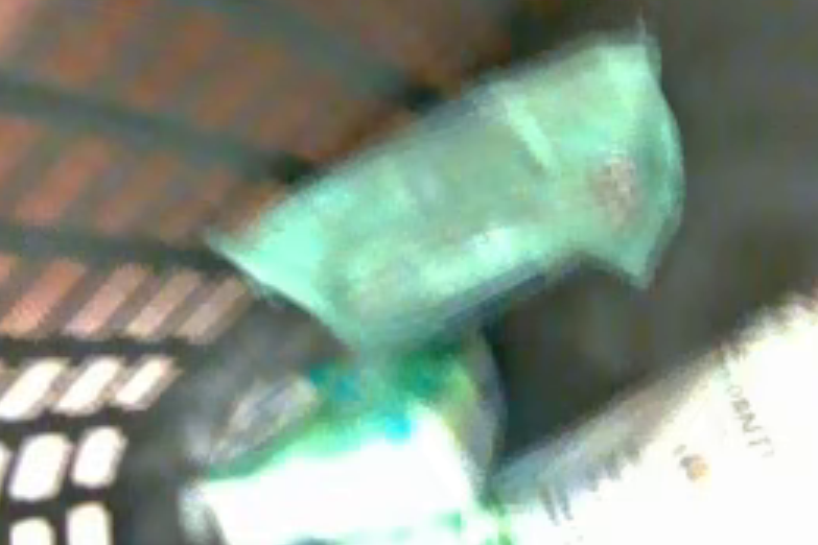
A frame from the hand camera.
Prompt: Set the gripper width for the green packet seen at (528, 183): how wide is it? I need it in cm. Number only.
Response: 5.5

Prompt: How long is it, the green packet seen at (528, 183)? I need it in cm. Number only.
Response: 12.2

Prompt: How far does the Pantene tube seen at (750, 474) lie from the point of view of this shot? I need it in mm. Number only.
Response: 260

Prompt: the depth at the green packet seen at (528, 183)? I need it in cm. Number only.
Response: 25.4

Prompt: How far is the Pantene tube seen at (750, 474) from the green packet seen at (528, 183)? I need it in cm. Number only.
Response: 9.4

